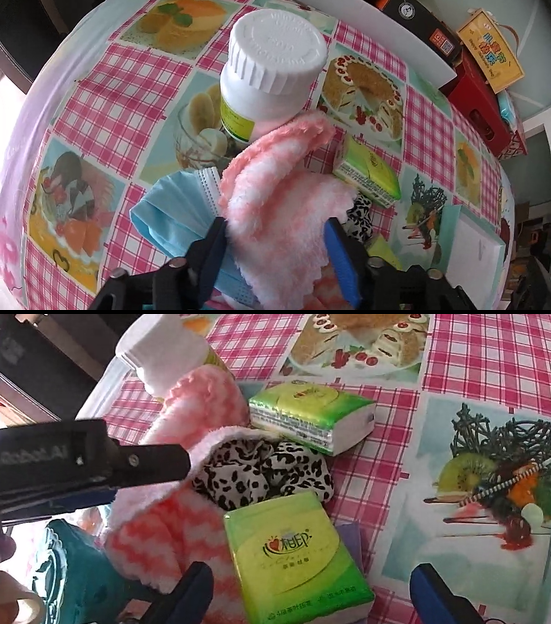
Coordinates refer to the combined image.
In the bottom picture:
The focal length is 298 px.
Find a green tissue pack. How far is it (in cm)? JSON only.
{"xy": [294, 565], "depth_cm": 11.1}
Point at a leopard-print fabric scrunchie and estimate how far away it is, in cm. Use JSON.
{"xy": [265, 472], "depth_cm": 15.7}
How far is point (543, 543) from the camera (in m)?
0.116
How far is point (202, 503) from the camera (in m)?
0.152
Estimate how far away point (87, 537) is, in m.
0.134
